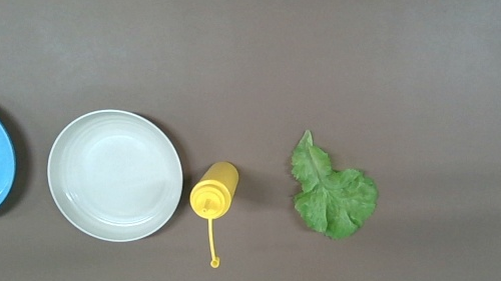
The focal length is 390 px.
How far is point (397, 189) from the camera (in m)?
0.592
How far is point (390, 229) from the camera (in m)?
0.603
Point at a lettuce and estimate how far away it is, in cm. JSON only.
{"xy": [333, 191], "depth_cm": 57.9}
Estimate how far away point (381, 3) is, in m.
0.546
